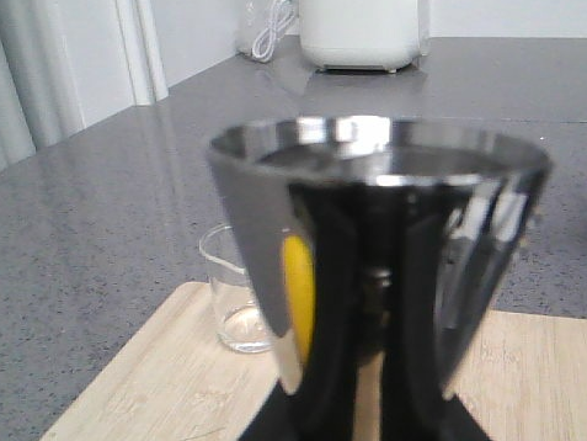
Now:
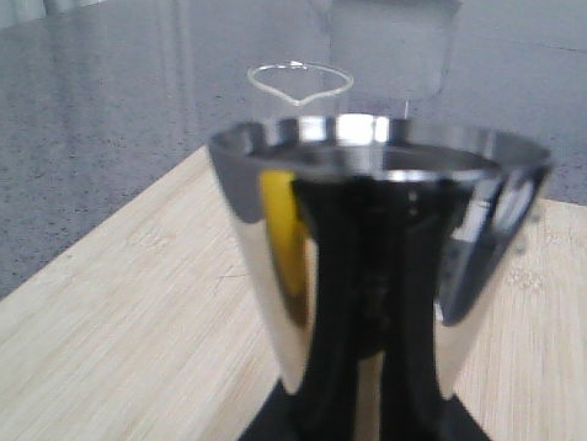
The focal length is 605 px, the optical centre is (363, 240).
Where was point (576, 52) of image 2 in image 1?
[531, 122]
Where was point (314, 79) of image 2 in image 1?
hidden
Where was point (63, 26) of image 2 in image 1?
[51, 162]
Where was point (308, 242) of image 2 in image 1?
moved
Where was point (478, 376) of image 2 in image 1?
out of view
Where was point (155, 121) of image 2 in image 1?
[135, 260]
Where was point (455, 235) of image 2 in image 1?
on the gripper
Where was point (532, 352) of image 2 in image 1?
out of view
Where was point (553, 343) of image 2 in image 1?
out of view
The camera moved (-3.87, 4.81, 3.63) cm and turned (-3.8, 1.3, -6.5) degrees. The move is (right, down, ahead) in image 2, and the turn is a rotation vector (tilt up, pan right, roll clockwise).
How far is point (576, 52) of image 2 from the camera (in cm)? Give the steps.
In image 1: (531, 122)
Lens distortion: small
With the camera's turn undone = (531, 122) rotated by (3.8, -1.3, 6.5) degrees = (533, 100)
Disparity in y = 100 − 52 = 48 px
Pixels from centre = 100 − 240 = -140 px
Depth = (focal length × move down − pixels from centre × move ahead) / disparity = (605 × 4.81 − (-140) × 3.63) / 48 = (2910.05 − (-508.2)) / 48 = 3418.25 / 48 = 71.2 cm
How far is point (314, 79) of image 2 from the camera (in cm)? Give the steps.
In image 1: hidden, so can't triangulate
Depth by eye ≈ 30.6 cm
